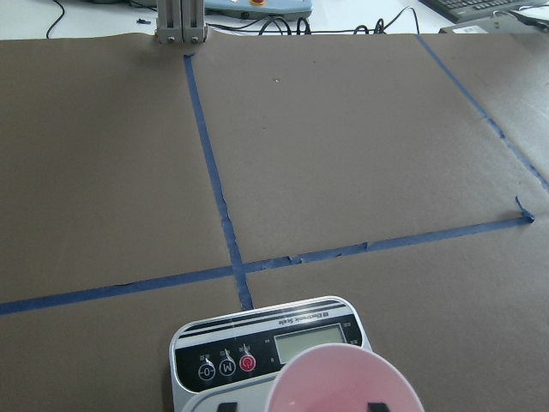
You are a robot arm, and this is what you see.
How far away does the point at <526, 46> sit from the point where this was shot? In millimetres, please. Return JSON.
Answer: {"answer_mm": 831}
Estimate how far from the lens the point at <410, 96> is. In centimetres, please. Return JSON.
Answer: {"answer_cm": 63.1}
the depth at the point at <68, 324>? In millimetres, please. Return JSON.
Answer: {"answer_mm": 323}
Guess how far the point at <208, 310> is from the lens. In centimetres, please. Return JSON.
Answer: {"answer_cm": 35.2}
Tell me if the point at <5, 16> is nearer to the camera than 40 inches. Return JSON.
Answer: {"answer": true}
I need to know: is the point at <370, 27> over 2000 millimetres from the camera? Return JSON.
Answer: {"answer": false}
